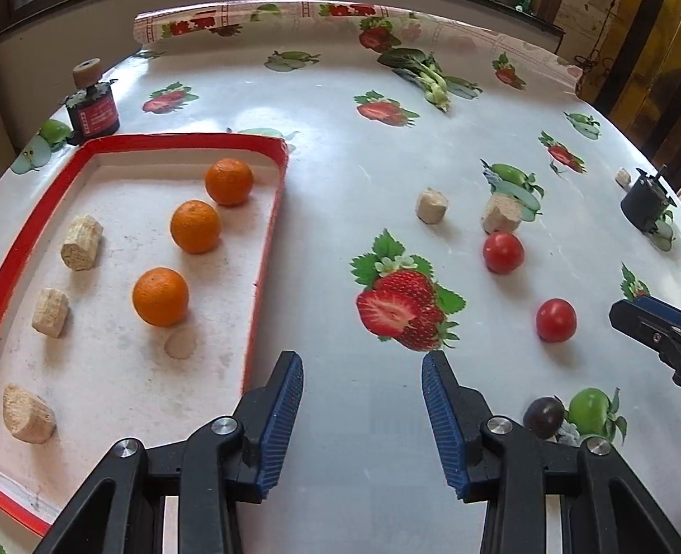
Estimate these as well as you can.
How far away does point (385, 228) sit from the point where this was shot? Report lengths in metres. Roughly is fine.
0.26 m
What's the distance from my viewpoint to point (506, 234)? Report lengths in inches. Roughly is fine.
9 in
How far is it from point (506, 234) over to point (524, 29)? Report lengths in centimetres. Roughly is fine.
134 cm
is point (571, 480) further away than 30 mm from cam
Yes
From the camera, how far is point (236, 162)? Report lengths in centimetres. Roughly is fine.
24 cm
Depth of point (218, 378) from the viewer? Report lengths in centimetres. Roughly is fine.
18 cm
